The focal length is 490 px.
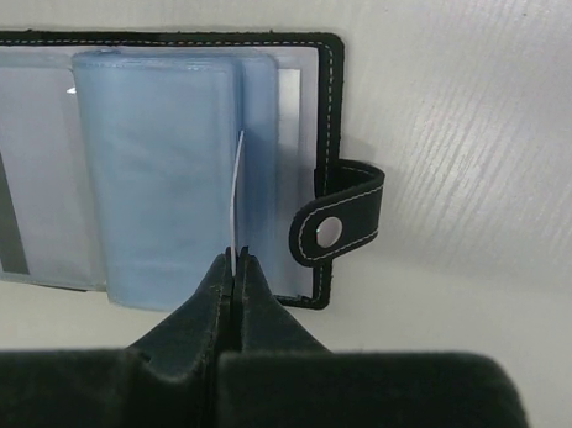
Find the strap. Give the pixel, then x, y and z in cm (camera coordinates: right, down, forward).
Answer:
(353, 200), at (2.0, -0.4, 14.5)

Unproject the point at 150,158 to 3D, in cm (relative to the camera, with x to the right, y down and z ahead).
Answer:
(-4.6, -1.9, 16.3)

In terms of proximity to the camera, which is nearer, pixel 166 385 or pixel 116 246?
pixel 166 385

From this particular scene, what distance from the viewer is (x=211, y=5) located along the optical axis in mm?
150

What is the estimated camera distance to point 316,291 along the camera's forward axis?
0.615ft

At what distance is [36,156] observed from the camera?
6.83 inches

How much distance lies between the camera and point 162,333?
0.086 metres

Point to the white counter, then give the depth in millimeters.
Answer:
(452,15), 143 millimeters

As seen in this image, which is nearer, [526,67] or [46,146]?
[526,67]

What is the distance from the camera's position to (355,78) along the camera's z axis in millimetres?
155

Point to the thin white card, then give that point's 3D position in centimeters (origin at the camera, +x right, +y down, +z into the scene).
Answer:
(234, 194), at (-1.7, -0.6, 15.4)

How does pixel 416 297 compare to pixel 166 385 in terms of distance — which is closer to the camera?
pixel 166 385

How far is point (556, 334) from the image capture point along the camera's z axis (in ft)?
0.619

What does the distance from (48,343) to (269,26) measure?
18.0 centimetres

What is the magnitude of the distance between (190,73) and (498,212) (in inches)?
4.45

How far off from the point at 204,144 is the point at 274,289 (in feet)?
0.201

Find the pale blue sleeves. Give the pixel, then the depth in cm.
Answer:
(156, 188), 16.7 cm

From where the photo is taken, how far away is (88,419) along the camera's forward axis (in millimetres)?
31

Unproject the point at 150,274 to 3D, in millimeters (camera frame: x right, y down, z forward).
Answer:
(-52, 23, 183)

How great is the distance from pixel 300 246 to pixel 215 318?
0.050m

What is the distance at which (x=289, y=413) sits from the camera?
3.2 centimetres
